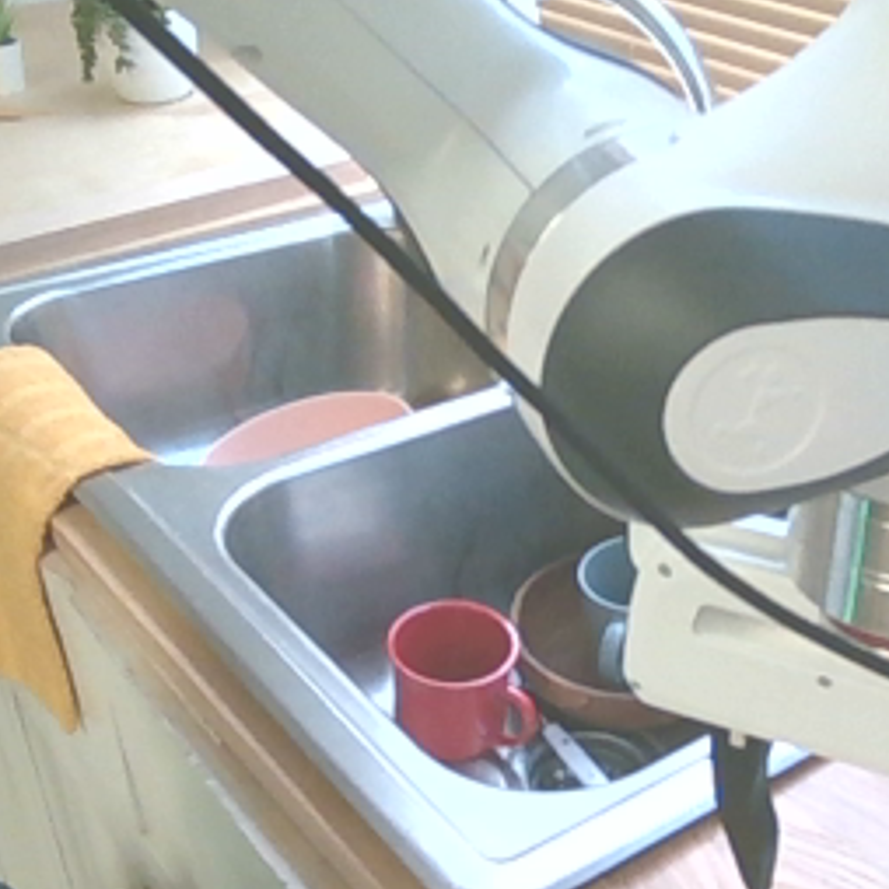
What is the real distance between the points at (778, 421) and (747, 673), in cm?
16.7
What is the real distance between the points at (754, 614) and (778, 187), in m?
0.180
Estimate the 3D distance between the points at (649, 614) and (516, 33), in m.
0.197
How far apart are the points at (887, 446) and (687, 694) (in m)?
0.177
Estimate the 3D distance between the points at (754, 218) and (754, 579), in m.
0.165
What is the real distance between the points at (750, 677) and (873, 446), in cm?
15.6
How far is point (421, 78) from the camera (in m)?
0.385
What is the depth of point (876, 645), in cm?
43.6
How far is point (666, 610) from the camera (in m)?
0.487
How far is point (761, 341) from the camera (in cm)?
31.8
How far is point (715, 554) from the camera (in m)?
0.465
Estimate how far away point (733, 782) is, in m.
0.527
